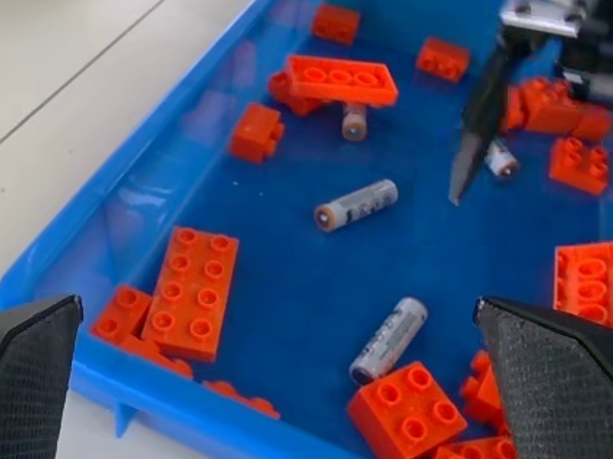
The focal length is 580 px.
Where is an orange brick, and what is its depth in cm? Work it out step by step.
Location: (413, 411)
Edge pixels: (367, 443), (440, 389)
Apparent span = √((440 − 367)² + (443 − 389)²) = 91 px
True span ≈ 3.4 cm
Depth = focal length × true span / apparent span = 580 × 3.4 / 91 = 21.7 cm
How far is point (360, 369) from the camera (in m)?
0.225
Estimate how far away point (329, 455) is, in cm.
15.6
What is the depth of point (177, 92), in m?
0.243
